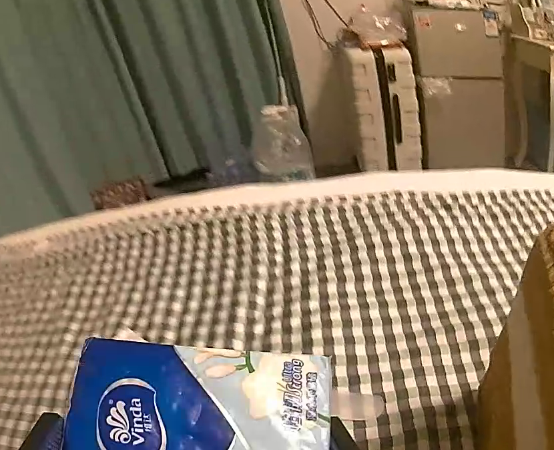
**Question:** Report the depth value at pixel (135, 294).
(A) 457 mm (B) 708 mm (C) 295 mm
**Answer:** (A)

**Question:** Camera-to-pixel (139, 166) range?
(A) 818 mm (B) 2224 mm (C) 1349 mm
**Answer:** (B)

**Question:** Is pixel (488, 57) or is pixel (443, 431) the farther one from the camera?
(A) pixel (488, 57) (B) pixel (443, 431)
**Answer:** (A)

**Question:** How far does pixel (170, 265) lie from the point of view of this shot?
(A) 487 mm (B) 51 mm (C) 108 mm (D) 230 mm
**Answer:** (A)

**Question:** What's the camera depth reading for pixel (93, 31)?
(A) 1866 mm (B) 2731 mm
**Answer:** (A)

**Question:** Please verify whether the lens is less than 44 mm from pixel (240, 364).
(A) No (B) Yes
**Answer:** (A)

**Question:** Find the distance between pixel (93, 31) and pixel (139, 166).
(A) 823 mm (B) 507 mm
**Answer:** (A)

